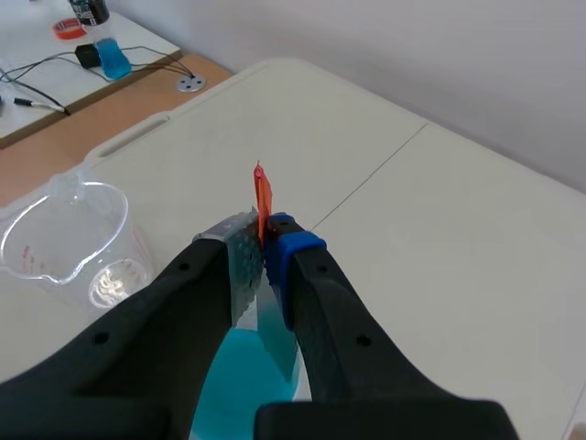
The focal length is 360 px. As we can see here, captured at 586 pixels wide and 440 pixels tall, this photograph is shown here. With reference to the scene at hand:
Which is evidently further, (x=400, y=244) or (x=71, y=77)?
(x=71, y=77)

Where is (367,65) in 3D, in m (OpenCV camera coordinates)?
(0.124, -0.273, 0.638)

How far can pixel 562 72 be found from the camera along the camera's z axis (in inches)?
17.49

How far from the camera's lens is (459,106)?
569mm

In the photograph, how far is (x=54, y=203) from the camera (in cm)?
29.6

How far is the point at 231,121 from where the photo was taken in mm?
474

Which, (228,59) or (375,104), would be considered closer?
(375,104)

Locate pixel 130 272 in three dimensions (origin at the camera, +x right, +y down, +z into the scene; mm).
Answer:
(-138, 45, 292)

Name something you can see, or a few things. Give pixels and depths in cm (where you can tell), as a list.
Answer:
- clear beaker [68, 247]
- orange handle [263, 201]
- side bench [55, 82]: 89.5 cm
- blue solution [238, 380]: 26.5 cm

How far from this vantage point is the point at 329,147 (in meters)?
0.441

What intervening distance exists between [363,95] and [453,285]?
293 mm

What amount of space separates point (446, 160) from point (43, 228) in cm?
41.5

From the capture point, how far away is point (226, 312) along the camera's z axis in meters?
0.105

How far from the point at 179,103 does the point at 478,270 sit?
761mm

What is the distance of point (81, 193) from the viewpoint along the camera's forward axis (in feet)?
0.998

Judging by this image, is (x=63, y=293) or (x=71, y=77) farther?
(x=71, y=77)

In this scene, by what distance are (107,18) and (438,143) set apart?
0.811 metres

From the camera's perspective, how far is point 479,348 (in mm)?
298
